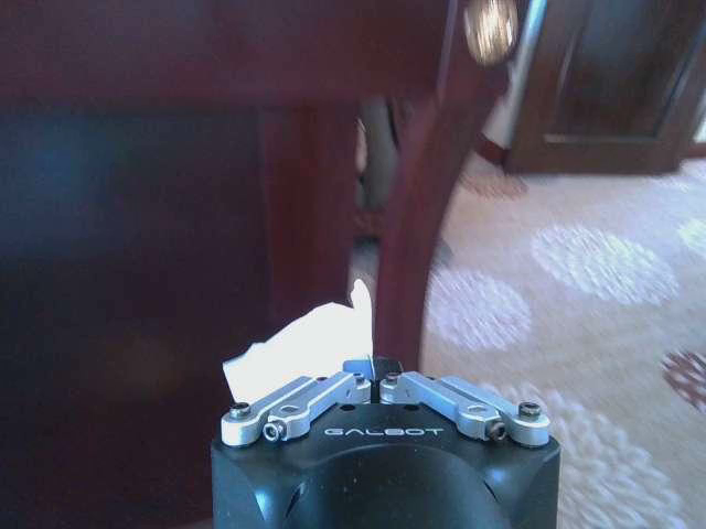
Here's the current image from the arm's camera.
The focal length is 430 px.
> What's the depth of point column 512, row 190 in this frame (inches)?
72.0 inches.
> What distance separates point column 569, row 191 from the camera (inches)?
72.5 inches.
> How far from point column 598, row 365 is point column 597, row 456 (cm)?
26.0 centimetres.
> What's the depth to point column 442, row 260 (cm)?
135.5 centimetres.
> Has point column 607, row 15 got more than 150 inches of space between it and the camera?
No.
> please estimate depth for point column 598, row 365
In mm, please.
1020 millimetres.
